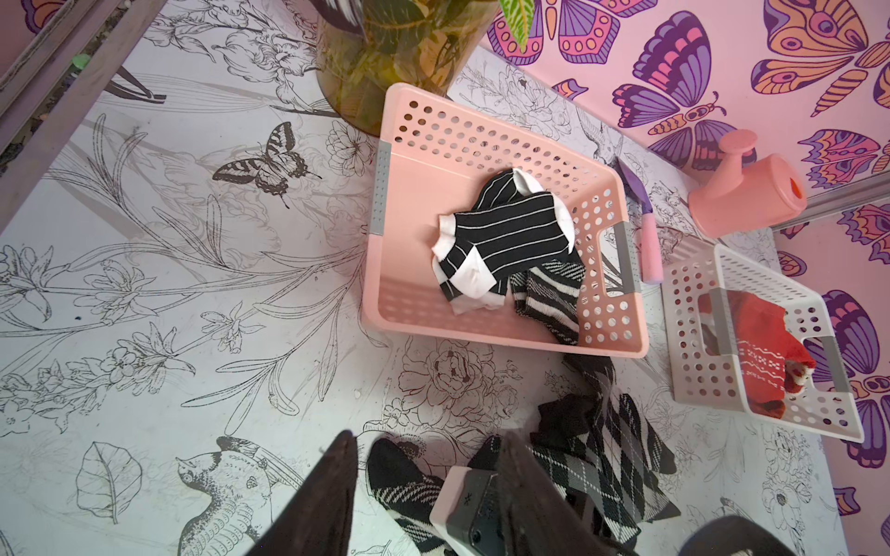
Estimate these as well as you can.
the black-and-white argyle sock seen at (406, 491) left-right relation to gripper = left
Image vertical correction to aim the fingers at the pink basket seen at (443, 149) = up
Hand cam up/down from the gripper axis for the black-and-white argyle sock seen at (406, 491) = down
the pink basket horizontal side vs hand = right
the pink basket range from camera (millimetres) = 350
